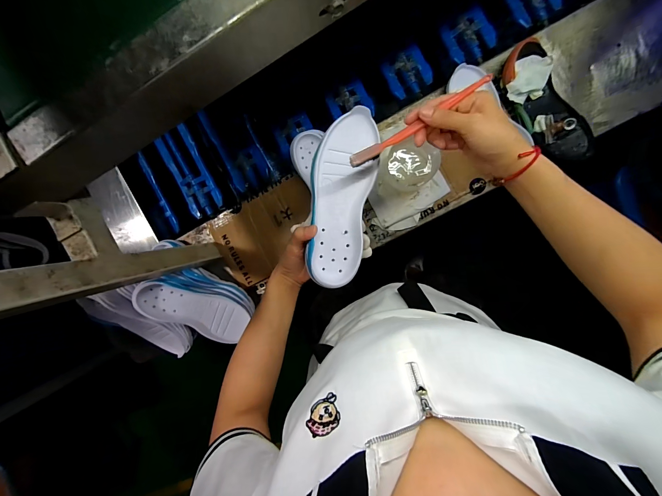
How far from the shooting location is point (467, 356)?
229mm

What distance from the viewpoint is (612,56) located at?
542 mm

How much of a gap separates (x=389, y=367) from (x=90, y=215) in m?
0.433

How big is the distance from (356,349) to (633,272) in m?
0.272

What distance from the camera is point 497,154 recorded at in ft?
0.959

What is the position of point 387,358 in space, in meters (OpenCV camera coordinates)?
(0.052, 0.101, 0.255)

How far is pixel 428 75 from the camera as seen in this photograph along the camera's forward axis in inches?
23.97

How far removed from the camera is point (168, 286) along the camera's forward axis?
557mm

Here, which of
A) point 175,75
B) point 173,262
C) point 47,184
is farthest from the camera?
point 173,262

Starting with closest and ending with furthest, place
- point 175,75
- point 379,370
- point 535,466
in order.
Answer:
point 535,466 < point 379,370 < point 175,75

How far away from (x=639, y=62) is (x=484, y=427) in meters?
0.783

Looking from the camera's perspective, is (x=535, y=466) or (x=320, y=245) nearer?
(x=535, y=466)

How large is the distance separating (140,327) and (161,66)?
23.16 inches

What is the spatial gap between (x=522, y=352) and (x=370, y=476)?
0.504 feet

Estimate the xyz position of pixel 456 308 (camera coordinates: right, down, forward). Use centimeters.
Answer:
(19.2, 9.2, 42.6)

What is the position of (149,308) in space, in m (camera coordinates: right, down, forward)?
(-0.357, 0.119, 0.547)

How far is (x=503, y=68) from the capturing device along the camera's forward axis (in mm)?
541

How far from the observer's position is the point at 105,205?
0.686 meters

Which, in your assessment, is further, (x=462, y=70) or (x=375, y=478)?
(x=462, y=70)

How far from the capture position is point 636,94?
0.537 meters

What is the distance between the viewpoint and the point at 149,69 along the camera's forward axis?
25.2cm

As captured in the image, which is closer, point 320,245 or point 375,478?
point 375,478

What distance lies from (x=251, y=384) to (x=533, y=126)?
0.679 meters
